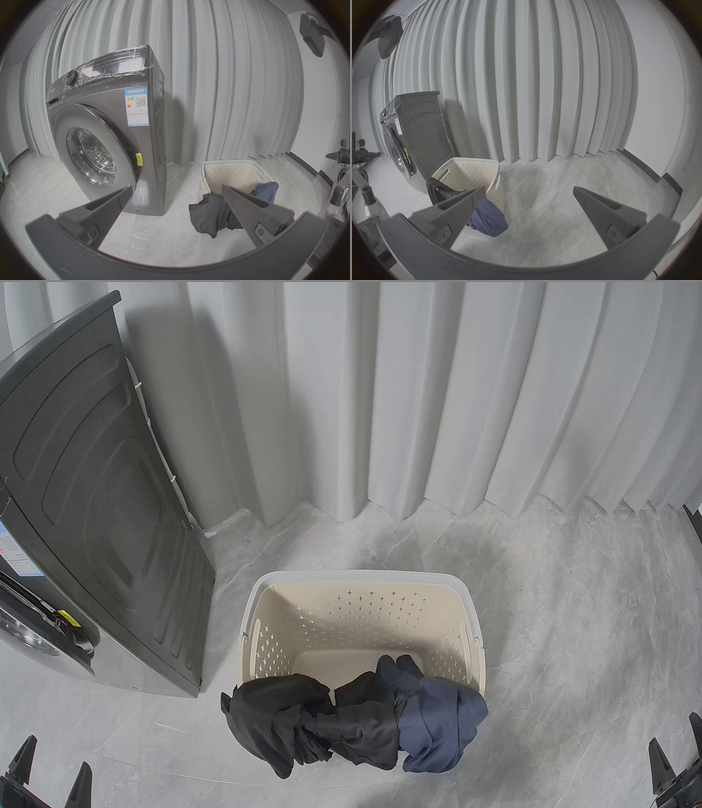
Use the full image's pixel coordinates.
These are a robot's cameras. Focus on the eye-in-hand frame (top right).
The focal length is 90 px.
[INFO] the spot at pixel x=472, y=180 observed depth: 61 centimeters.
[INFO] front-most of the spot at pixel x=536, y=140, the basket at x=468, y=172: The basket at x=468, y=172.
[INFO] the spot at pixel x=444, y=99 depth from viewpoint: 70 centimeters.
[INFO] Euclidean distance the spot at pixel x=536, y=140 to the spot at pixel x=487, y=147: 55 centimeters.
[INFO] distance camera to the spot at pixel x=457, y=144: 91 centimeters.
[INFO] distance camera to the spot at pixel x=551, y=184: 76 centimeters.
